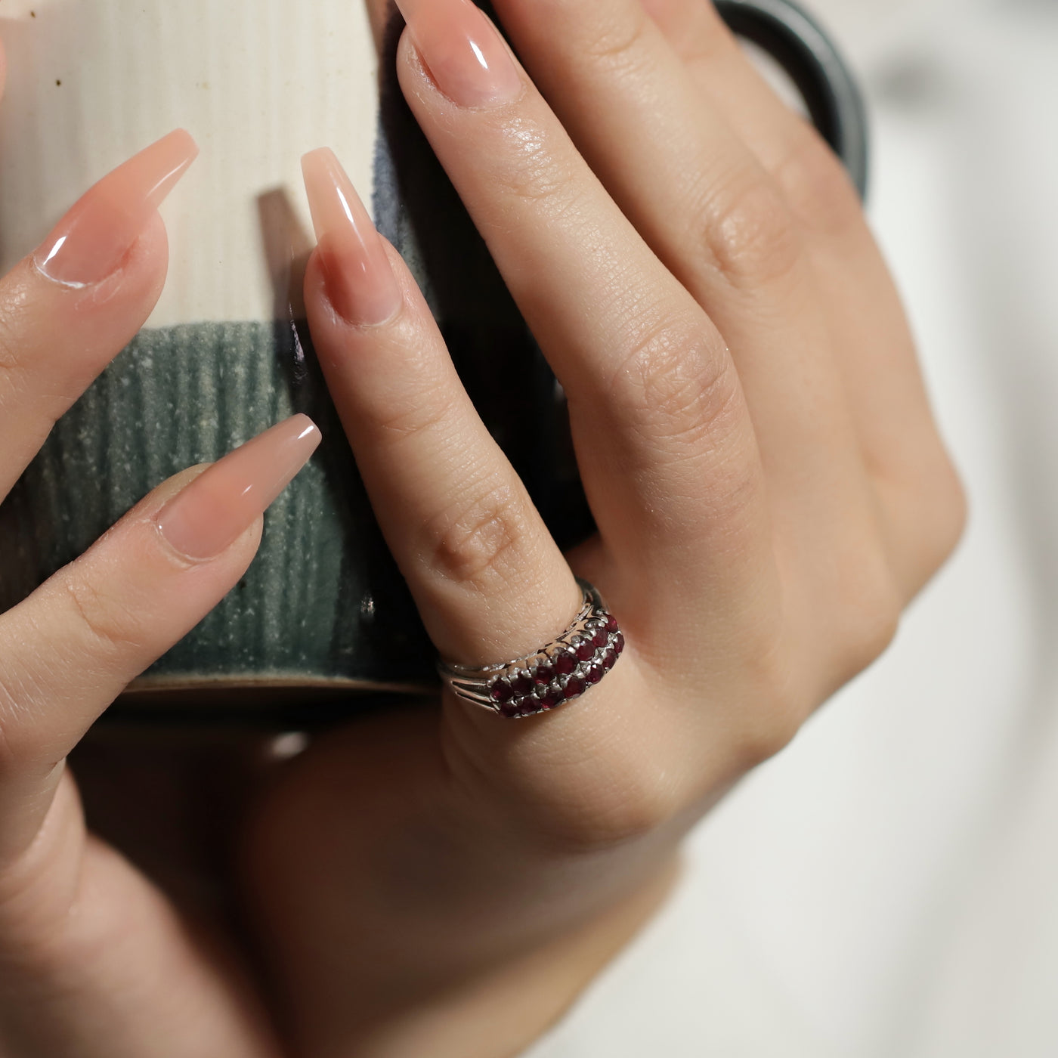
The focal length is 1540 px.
depth of the surface at (839, 135) relative to the surface at (134, 351), how much more
7 centimetres
depth of the surface at (288, 895) relative to the silver ring at (545, 666), how much more
6 centimetres
How far away from the viewer does the surface at (282, 291) sit?
15 centimetres
Tell me the distance between the surface at (282, 291) and the silver ring at (545, 666).
5 centimetres
What's the spatial distance between the surface at (288, 895) and the surface at (134, 351)?
10 centimetres
